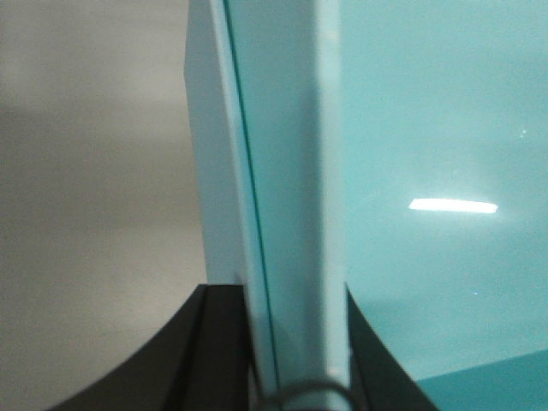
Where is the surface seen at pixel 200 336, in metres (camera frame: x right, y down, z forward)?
(-0.013, 0.030, 0.084)

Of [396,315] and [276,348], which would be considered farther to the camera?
[396,315]

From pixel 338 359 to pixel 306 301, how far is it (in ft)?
0.034

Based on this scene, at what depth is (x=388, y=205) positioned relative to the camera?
0.590ft

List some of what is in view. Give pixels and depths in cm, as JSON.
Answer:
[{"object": "pale sky-blue bin", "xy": [411, 120], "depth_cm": 18.1}]

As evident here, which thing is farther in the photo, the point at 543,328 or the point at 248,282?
the point at 543,328

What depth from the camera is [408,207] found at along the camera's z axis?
183mm

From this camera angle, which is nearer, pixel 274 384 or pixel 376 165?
pixel 274 384

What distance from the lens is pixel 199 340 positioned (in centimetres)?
8.3

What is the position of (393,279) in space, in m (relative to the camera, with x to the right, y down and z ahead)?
(0.056, 0.041, 0.185)

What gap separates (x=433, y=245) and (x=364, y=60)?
0.287 feet

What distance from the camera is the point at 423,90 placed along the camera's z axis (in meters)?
0.183

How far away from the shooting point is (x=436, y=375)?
20.2 cm

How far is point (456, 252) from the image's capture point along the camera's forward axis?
197 mm

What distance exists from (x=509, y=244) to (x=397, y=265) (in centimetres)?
6.9

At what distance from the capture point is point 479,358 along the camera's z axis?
0.695 feet

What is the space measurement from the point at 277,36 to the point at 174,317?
0.059m

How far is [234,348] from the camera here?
80mm
